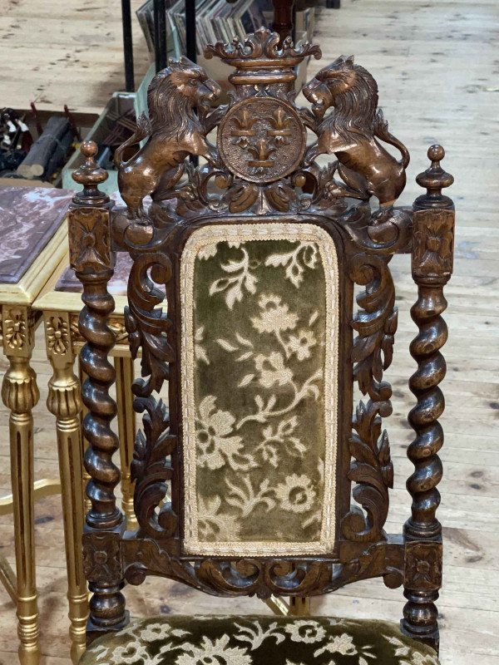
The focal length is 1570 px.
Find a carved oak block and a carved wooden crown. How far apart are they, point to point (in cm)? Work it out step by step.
Carved oak block: at (433, 243), depth ≈ 206.4 cm
Carved wooden crown: at (263, 57), depth ≈ 198.2 cm
Offset in the image plane ≈ 32.1 cm
Depth offset = 206.4 - 198.2 = 8.2 cm
Distance = sqrt(offset in the image plane^2 + depth offset^2) = sqrt(32.1^2 + 8.2^2) = 33.1 cm
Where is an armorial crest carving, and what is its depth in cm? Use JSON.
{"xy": [259, 138], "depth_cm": 201.6}
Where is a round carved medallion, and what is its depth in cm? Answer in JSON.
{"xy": [261, 140], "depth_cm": 201.5}
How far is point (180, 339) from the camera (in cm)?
211.4
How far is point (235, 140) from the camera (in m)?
2.020
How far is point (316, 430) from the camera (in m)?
2.150
